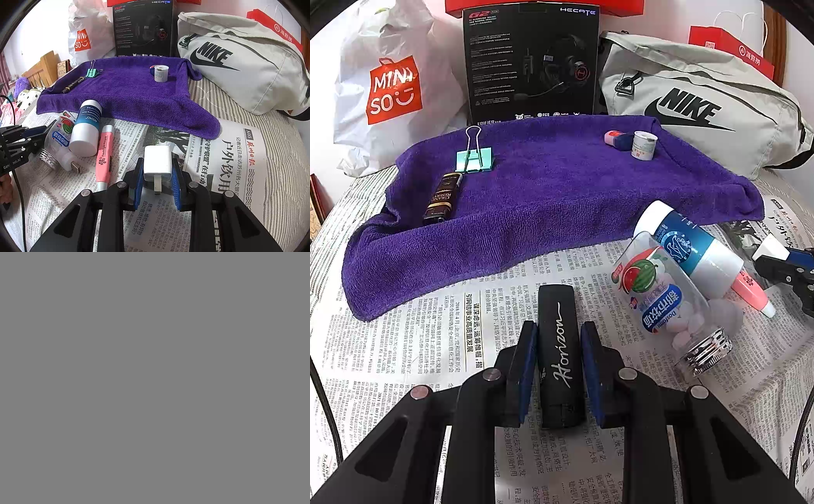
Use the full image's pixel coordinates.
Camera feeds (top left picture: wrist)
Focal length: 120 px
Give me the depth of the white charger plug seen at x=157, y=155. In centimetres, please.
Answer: Around 10.8 cm.
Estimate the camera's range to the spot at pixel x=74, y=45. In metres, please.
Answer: Around 0.280 m.
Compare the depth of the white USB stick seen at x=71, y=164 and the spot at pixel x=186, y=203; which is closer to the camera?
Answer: The spot at pixel x=186, y=203.
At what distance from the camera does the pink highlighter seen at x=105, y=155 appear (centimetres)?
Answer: Around 12.1 cm.
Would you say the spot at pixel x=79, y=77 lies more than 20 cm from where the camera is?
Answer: Yep.
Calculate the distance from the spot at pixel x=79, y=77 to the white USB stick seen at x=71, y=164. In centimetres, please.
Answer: Around 30.5 cm.
